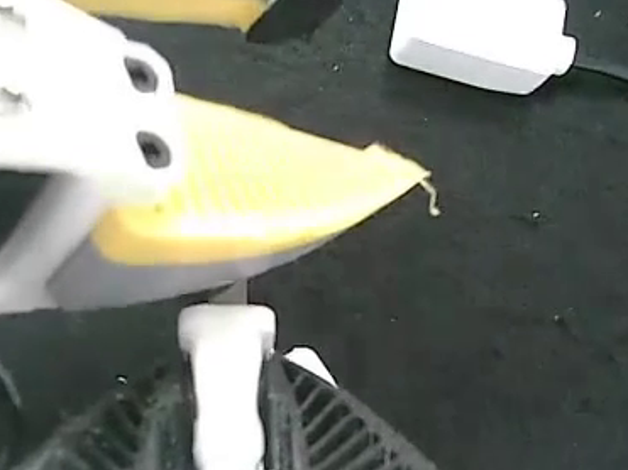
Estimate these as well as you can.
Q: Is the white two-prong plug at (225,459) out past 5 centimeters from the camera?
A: yep
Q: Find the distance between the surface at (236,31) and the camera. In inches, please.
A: approximately 9.5 inches
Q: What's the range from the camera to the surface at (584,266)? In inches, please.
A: approximately 9.6 inches
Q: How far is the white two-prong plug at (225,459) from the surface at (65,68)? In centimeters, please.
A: approximately 6.4 centimeters
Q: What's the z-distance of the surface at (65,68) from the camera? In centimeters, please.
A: approximately 8.1 centimeters
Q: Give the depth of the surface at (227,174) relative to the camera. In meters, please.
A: approximately 0.103 meters
